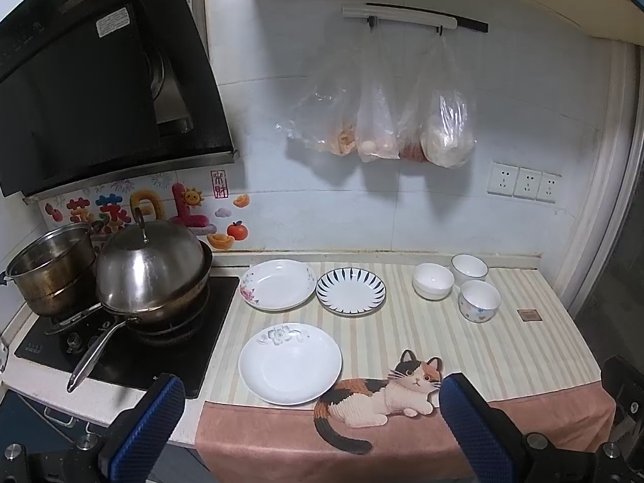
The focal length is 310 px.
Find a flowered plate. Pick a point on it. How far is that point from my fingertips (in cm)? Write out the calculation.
Where the fingertips would meet: pixel (311, 365), depth ~ 13.1 cm
Flowered plate: pixel (277, 284), depth ~ 86.8 cm
Ahead = object depth - fingertip depth = 86.8 - 13.1 = 73.7 cm
Right of the fingertips ~ -9.5 cm
Down from the fingertips ~ -3.4 cm
Straight-line distance = sqrt(ahead**2 + right**2 + down**2) = sqrt(73.7**2 + (-9.5)**2 + (-3.4)**2) = 74.4 cm
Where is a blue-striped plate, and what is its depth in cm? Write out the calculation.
Position in the image: (351, 291)
Edge pixels: (315, 292), (386, 292)
Size in pixels = 386 - 315 = 71 px
Actual size ~ 18.8 cm
Depth = focal length * actual size / size in pixels = 310 * 18.8 / 71 = 82.1 cm
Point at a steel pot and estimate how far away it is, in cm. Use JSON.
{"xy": [49, 269], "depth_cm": 59.2}
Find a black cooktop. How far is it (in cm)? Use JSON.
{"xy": [187, 345], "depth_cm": 69.3}
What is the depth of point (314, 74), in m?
0.577
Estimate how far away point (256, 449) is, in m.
0.501
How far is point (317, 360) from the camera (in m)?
0.662
